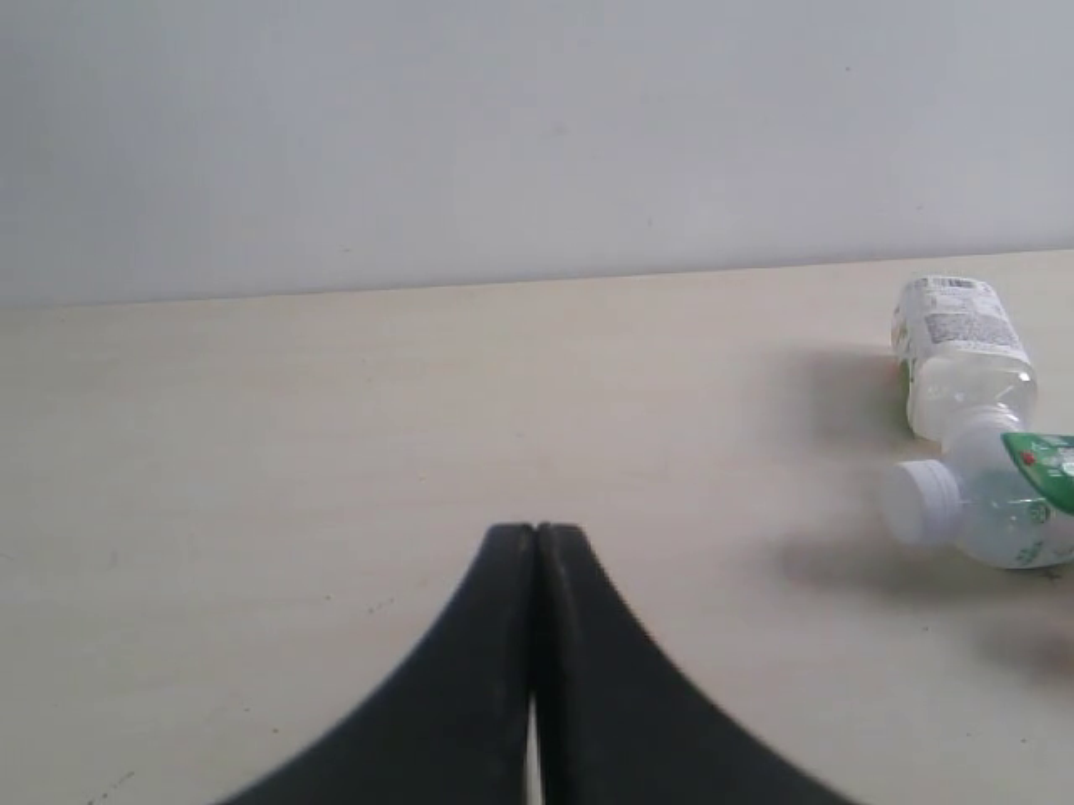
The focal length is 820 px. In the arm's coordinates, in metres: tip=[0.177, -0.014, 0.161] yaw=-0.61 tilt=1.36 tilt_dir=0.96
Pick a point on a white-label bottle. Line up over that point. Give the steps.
White-label bottle: at (960, 351)
Where the gripper would land: below the image
Offset right in the image ~ 0.239 m
Offset up in the image ~ 0.317 m
Image right, in the arm's axes = (cos(yaw), sin(yaw)) = (cos(-0.61), sin(-0.61)) = (0.820, -0.573)
Image up, in the arm's axes = (-sin(yaw), cos(yaw)) = (0.573, 0.820)
Move = offset right * image right + offset up * image up = 0.239 * (0.820, -0.573) + 0.317 * (0.573, 0.820) = (0.378, 0.123) m
Goal = tip + move = (0.177, -0.014) + (0.378, 0.123) = (0.555, 0.109) m
Length of the move = sqrt(0.378**2 + 0.123**2) = 0.398 m
Lined up to begin with (within 0.02 m)? 0.398 >= 0.02, so no
